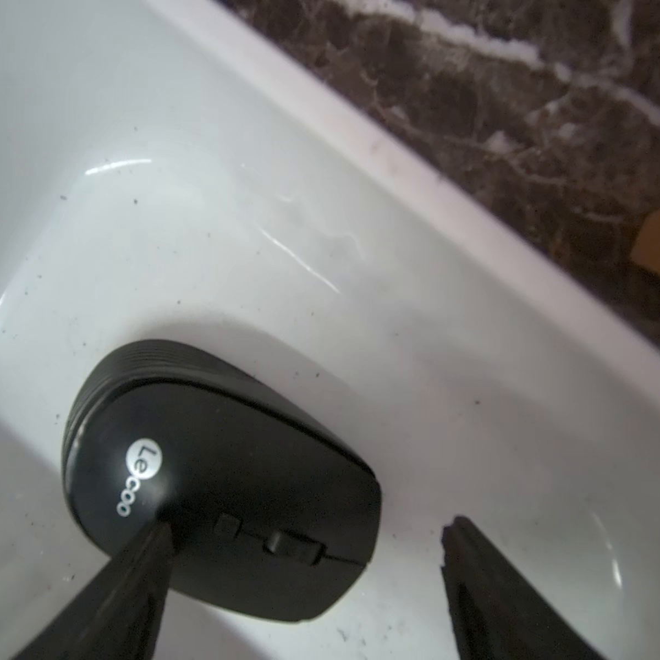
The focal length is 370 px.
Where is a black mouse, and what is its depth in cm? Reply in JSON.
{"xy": [191, 450], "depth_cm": 9.7}
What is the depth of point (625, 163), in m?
0.110
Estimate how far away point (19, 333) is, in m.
0.132
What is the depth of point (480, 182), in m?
0.114
